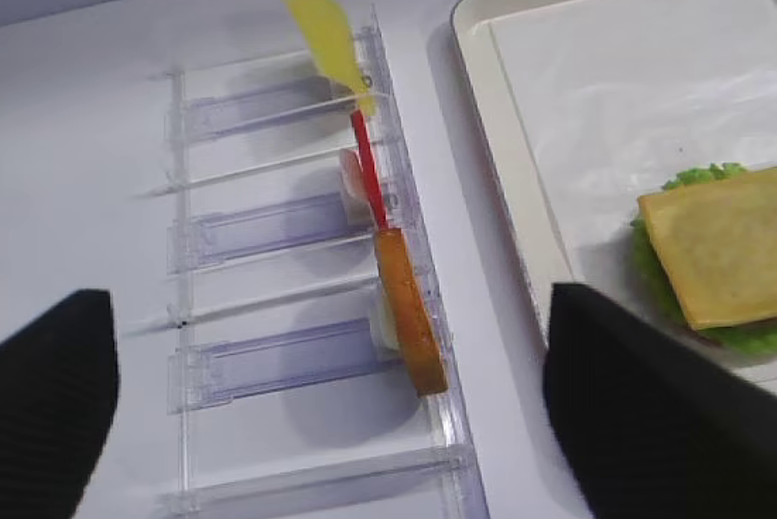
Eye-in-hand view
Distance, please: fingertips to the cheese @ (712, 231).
My estimate: 13.8 in.

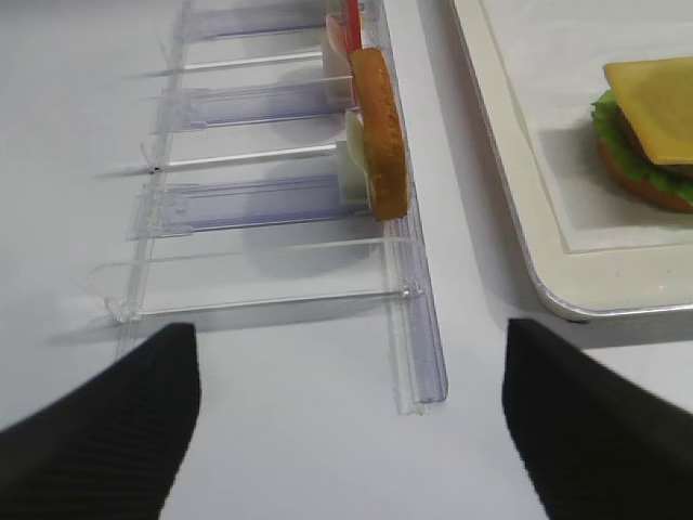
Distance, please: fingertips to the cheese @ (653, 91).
My estimate: 11.5 in.

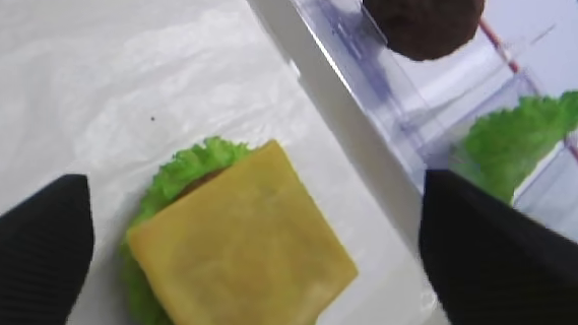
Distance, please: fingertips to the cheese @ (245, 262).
My estimate: 4.6 in.

